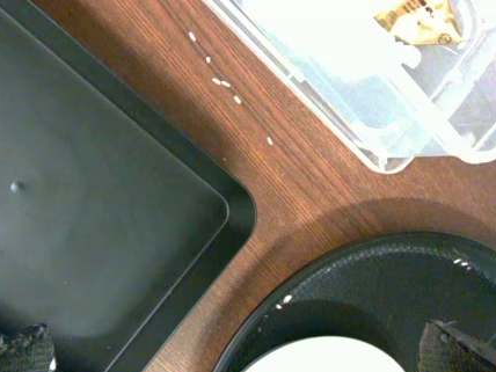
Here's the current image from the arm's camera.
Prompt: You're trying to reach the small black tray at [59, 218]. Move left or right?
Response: left

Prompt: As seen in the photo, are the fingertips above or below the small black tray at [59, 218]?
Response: below

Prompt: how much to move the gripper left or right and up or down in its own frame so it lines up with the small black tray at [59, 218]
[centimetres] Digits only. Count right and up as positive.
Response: (-12.1, -4.5)

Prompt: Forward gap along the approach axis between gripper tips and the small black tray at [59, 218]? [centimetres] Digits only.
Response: 15.3

